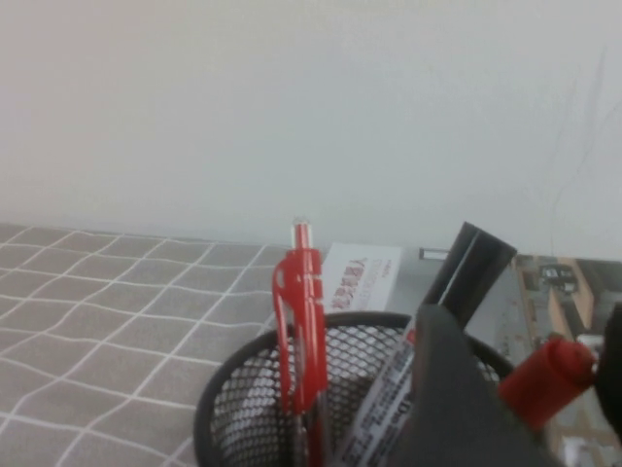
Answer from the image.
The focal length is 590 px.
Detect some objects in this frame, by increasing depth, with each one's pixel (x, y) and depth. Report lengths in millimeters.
black mesh pen holder: [239, 420], 179 mm
red pen: [296, 283], 189 mm
grey checkered cloth: [110, 343], 377 mm
white box: [355, 277], 392 mm

